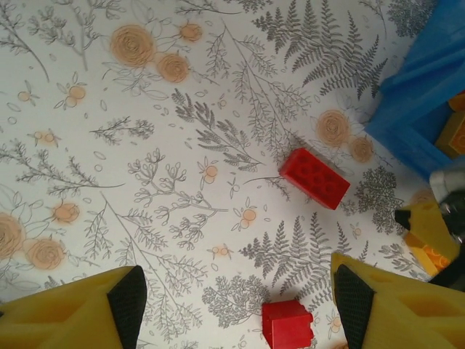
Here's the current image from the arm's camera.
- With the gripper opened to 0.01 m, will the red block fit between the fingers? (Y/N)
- N
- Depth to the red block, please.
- 0.277 m
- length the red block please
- 0.068 m
